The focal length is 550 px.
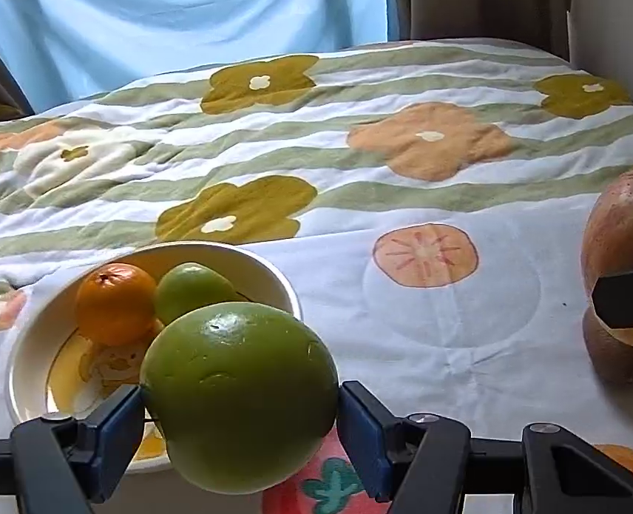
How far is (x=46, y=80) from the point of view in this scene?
1556 millimetres

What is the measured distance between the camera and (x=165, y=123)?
1.157m

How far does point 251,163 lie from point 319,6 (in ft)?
2.876

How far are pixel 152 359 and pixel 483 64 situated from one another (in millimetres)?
1226

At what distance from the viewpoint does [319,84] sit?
1.179 m

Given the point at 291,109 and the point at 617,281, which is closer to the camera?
the point at 617,281

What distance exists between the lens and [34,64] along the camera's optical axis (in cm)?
151.8

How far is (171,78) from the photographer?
1.314m

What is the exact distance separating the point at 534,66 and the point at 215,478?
1.315 meters

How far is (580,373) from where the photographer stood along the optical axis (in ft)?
1.054

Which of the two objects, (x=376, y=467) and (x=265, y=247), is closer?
(x=376, y=467)

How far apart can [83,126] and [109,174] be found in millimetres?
256

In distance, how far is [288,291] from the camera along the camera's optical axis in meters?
0.358

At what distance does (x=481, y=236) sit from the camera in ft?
1.449

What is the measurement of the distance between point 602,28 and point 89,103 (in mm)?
1356

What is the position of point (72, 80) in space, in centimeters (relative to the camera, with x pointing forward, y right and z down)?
(157.1, -76.0, -56.9)

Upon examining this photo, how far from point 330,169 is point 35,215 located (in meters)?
0.548

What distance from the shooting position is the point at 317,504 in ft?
0.899

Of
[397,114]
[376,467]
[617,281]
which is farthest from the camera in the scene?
[397,114]

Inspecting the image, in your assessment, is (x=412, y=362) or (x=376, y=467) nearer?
(x=376, y=467)

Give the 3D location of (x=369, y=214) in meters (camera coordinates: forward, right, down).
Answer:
(0.787, 0.076, -0.061)

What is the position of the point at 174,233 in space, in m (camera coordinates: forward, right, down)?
(0.819, -0.214, -0.036)

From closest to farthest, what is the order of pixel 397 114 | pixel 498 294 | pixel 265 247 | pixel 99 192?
pixel 498 294, pixel 265 247, pixel 99 192, pixel 397 114
